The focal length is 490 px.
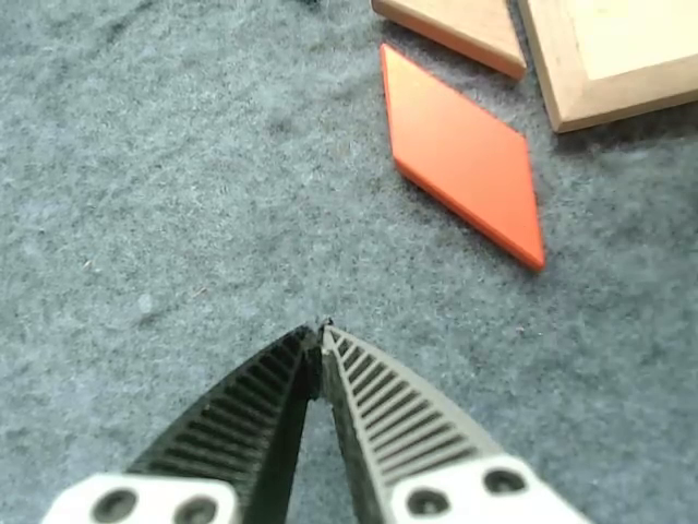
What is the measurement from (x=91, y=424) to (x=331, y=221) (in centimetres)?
9.5

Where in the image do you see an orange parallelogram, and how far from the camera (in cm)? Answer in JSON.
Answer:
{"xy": [464, 153], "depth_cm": 13.0}

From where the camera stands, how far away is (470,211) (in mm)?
128

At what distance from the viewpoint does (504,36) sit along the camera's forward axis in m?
0.132

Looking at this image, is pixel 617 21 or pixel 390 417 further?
pixel 617 21

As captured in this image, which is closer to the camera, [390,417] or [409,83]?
[390,417]

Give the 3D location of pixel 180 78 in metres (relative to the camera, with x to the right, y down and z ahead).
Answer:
(-0.054, -0.059, 0.158)

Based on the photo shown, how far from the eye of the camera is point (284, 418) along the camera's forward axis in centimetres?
10.1

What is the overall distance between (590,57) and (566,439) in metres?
0.101

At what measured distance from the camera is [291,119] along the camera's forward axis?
0.150 metres

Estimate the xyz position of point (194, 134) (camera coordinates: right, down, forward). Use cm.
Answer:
(-4.8, -4.0, 15.5)

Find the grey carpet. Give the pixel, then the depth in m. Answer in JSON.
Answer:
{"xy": [165, 164], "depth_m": 0.155}

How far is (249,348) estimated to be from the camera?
5.67 inches

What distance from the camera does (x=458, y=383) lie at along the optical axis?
13.3 cm

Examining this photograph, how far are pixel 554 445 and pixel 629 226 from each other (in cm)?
6.0

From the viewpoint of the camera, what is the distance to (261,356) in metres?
0.115

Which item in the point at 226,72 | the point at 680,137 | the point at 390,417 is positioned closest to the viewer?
the point at 390,417

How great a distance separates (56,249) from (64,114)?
0.149 ft

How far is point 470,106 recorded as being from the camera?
13.2 centimetres
